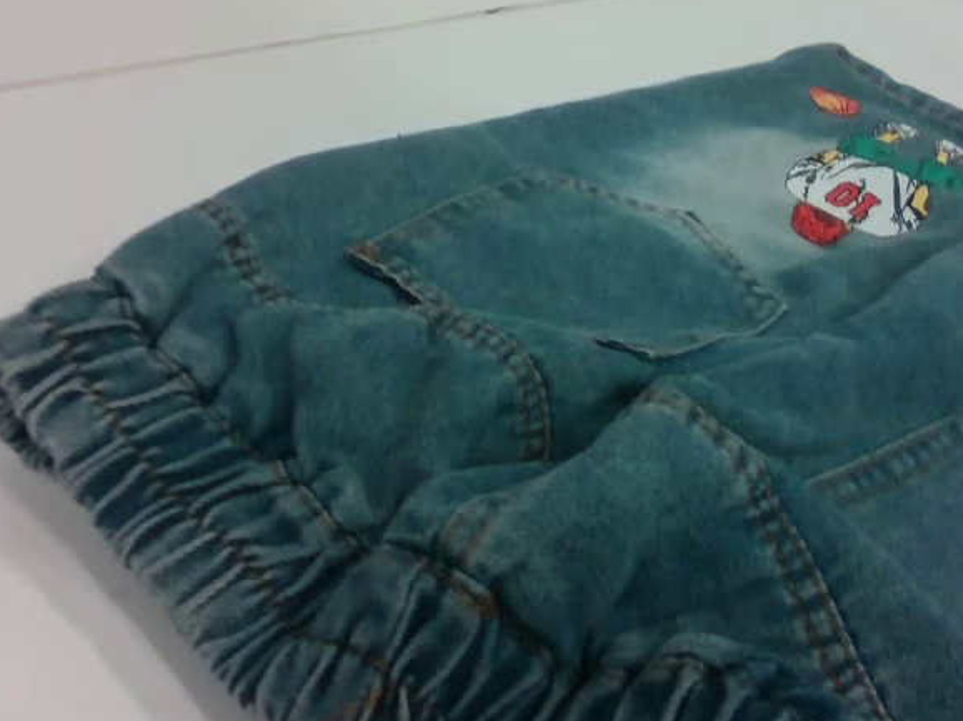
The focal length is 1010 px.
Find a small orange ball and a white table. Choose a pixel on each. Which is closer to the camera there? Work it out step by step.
Small orange ball: pixel (835, 102), depth ≈ 53.5 cm
White table: pixel (222, 84), depth ≈ 42.0 cm
Compare the depths: 42.0 < 53.5
Answer: white table
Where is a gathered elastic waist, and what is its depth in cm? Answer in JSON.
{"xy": [222, 568], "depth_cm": 24.3}
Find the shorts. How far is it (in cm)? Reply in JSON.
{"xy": [637, 418], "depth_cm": 27.9}
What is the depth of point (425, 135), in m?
0.406
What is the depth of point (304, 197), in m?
0.354
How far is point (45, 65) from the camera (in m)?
0.400
